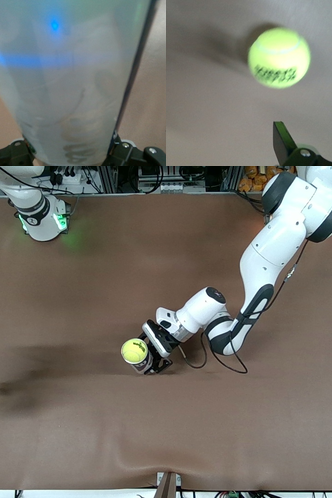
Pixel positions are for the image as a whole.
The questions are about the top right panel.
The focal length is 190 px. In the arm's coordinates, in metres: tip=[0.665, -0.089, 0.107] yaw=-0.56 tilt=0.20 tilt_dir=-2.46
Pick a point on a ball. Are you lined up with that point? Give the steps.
Ball: at (279, 57)
Spot straight below the gripper: (225, 77)
Gap right in the image ~ 0.057 m
Gap up in the image ~ 0.048 m
Image right, in the arm's axes = (cos(yaw), sin(yaw)) = (cos(-0.56), sin(-0.56)) = (0.847, -0.531)
Image up, in the arm's axes = (-sin(yaw), cos(yaw)) = (0.531, 0.847)
Move = gap right * image right + gap up * image up = 0.057 * (0.847, -0.531) + 0.048 * (0.531, 0.847) = (0.074, 0.010) m
Goal = tip + move = (0.665, -0.089) + (0.074, 0.010) = (0.739, -0.079) m
Length of the move = sqrt(0.074**2 + 0.010**2) = 0.075 m
Lined up (within 0.02 m)? 0.075 >= 0.02, so no
